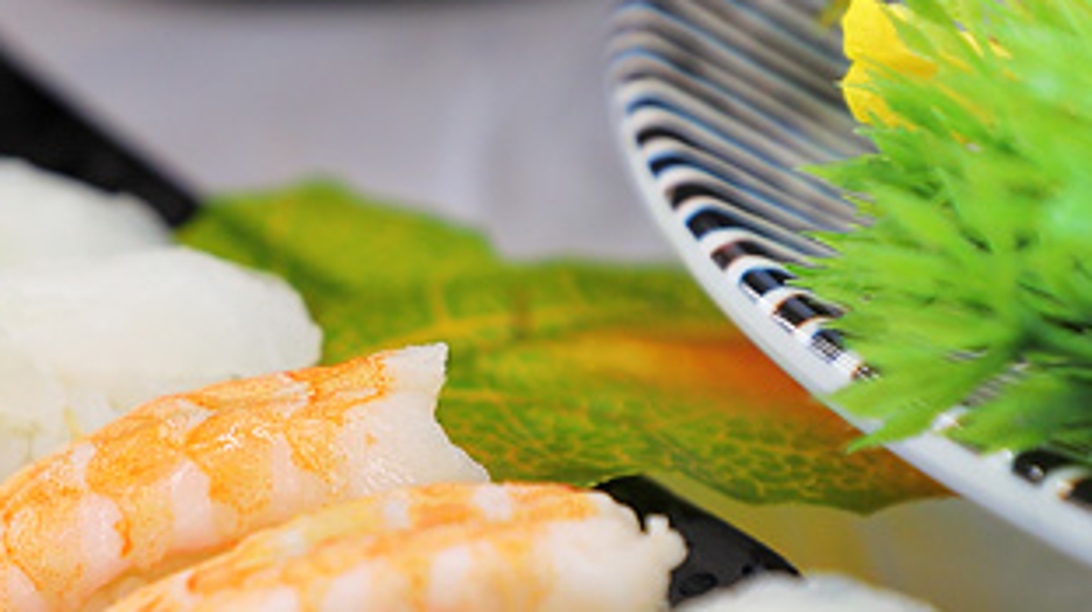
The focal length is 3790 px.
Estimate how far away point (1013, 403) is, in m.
0.275
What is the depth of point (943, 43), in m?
0.290
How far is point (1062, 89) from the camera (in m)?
0.273
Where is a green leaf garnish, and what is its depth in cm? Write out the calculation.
Pixel: (554, 351)
Edges: (204, 211), (932, 491)
Size in pixels = sqrt((932 - 204)^2 + (491 - 211)^2) = 780 px
Actual size ≈ 7.0 cm
Distance = focal length * actual size / size in pixels = 3790 * 7.0 / 780 = 34.0 cm
